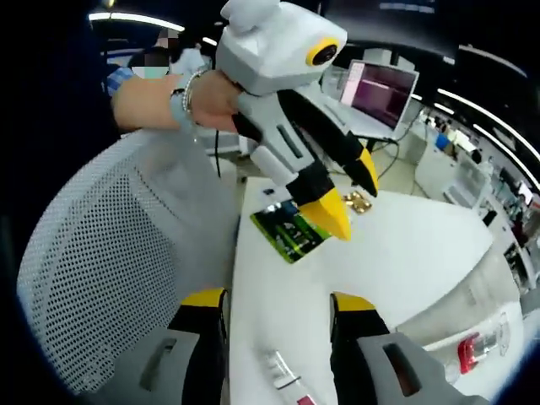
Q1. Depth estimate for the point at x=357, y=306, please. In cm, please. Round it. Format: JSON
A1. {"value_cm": 8}

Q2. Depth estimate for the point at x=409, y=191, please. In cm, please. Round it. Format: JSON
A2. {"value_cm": 201}

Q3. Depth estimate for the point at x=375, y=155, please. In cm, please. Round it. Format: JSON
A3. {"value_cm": 270}

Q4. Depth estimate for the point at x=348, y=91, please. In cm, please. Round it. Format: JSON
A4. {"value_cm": 58}

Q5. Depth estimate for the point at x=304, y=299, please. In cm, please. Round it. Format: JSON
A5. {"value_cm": 21}

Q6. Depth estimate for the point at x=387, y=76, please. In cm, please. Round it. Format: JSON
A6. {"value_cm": 39}

